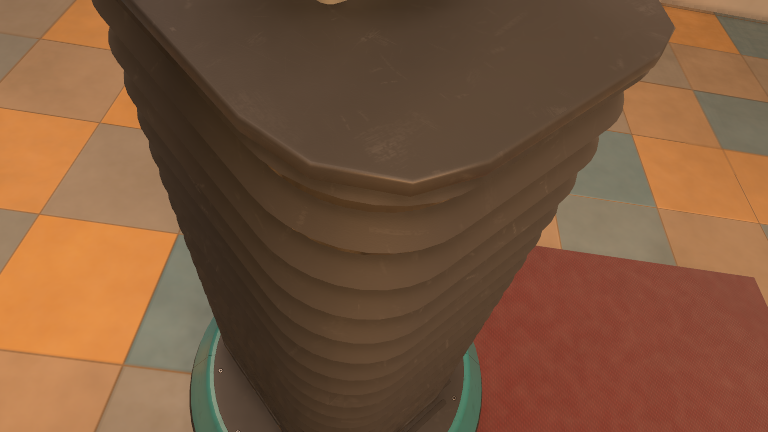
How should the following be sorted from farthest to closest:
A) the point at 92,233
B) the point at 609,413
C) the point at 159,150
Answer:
the point at 92,233, the point at 609,413, the point at 159,150

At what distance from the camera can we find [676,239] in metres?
1.529

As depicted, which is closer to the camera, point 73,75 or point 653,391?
point 653,391

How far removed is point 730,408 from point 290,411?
1148 mm

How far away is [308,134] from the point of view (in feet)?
0.730

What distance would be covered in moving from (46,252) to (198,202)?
3.451ft

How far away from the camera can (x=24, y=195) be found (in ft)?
4.281

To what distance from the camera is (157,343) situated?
1114 millimetres

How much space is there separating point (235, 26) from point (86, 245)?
3.938 feet

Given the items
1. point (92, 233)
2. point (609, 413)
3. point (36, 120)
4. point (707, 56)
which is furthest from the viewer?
point (707, 56)

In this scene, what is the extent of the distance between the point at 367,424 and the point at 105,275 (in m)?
0.924

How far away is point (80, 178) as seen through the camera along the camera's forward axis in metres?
1.363

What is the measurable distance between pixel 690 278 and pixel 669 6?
1771mm

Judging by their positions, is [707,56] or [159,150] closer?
[159,150]

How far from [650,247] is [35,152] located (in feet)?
6.059

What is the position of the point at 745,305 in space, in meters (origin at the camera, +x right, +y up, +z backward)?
(1.041, -0.258, -1.398)

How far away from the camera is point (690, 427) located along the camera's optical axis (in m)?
1.155

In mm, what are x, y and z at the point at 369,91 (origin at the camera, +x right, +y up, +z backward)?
(-7, 63, -246)

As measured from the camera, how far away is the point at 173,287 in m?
1.202

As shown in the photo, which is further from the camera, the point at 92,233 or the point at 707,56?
the point at 707,56

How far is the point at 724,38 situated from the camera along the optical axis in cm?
238.7

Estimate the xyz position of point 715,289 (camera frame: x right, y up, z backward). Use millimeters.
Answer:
(968, -215, -1418)

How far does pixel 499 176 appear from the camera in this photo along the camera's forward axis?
285 millimetres
